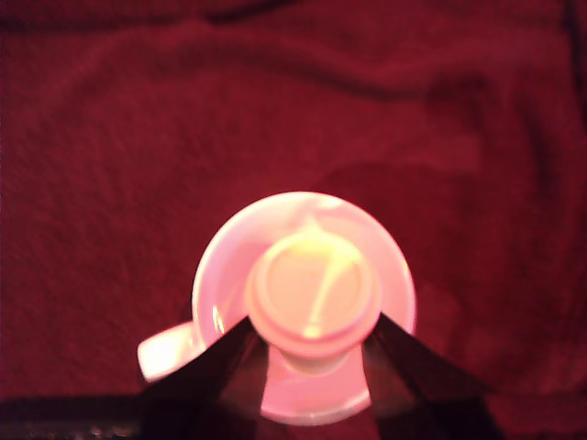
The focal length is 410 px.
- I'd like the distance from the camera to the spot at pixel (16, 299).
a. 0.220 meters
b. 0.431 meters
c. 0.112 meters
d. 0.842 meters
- a.
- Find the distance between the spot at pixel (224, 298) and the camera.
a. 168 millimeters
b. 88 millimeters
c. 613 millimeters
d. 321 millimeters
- a.
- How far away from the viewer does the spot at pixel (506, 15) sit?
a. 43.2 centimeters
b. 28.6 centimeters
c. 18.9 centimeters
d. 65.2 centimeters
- b.
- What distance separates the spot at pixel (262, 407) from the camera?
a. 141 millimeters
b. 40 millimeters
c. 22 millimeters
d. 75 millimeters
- a.
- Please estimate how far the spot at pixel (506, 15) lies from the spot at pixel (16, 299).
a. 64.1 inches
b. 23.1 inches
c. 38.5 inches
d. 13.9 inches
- d.
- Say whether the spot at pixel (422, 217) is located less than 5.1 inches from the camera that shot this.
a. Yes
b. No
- b.
